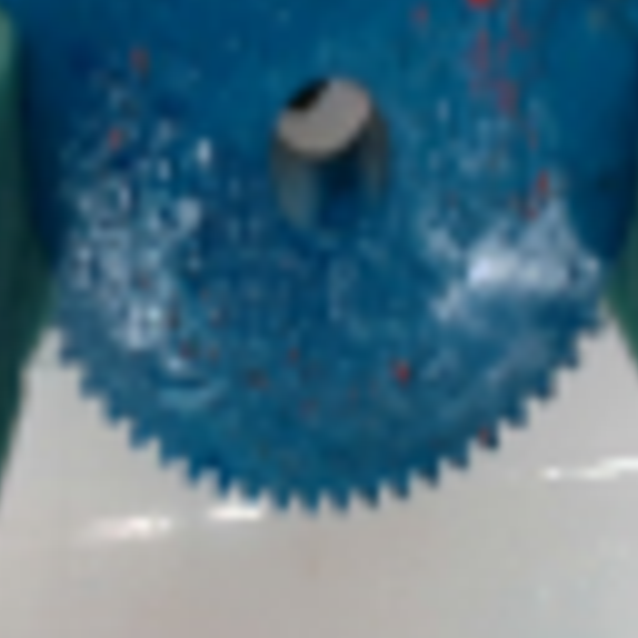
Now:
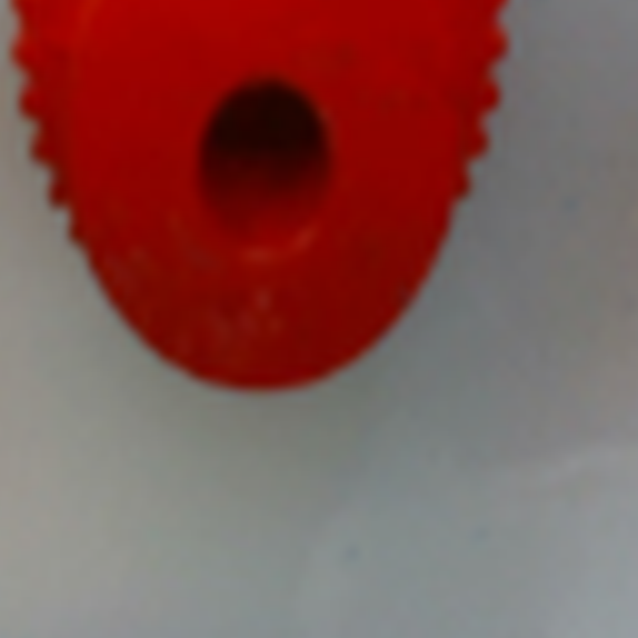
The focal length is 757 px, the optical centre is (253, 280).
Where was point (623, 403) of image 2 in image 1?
out of view
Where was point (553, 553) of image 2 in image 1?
out of view
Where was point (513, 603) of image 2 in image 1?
out of view
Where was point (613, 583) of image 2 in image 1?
out of view
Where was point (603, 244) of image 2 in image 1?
out of view
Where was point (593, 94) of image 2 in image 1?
out of view
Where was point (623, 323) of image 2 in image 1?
out of view
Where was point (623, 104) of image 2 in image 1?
out of view
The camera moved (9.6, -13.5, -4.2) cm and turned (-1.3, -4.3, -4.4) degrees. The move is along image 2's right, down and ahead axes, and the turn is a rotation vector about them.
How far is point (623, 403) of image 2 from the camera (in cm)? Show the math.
In image 1: out of view, so can't triangulate
Estimated depth ≈ 31.1 cm
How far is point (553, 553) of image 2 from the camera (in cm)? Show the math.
In image 1: out of view, so can't triangulate
Estimated depth ≈ 32.9 cm
